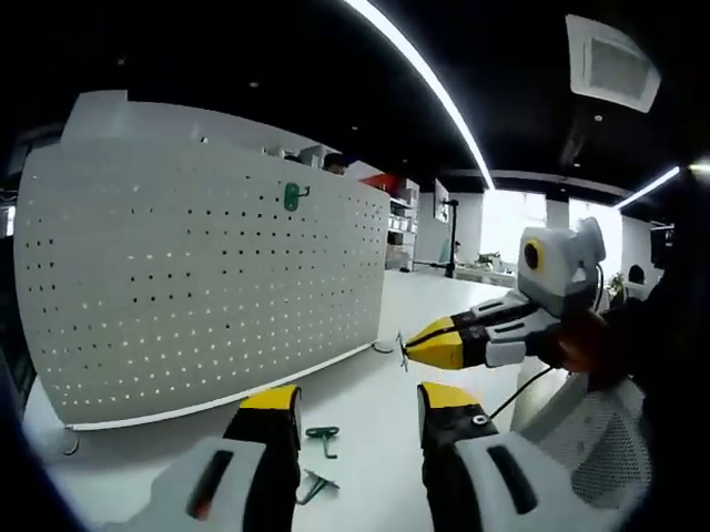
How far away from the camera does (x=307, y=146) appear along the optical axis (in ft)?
10.29

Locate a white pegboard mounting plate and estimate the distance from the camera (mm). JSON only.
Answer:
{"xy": [200, 288], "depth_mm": 252}

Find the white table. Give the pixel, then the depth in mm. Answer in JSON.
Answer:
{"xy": [366, 388], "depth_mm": 387}

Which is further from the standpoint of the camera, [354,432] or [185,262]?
[354,432]

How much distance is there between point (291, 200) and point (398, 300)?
79.6cm

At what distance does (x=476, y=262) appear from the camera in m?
3.49

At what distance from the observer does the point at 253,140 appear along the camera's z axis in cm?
245.9

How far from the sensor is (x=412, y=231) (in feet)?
15.54

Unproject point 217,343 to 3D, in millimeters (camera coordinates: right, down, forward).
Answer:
(-194, 94, 277)

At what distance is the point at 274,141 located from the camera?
2689 millimetres

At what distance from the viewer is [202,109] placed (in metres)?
1.80

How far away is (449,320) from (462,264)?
370.5cm

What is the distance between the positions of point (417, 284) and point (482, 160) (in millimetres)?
2980

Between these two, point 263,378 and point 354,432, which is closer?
point 354,432

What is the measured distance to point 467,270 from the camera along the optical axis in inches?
124.02

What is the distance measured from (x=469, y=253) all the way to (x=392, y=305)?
15.355ft

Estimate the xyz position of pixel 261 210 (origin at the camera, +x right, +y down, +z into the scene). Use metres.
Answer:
(-0.134, -0.092, 0.303)

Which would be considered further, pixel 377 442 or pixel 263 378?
pixel 263 378

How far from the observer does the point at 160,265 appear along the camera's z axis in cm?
20.6
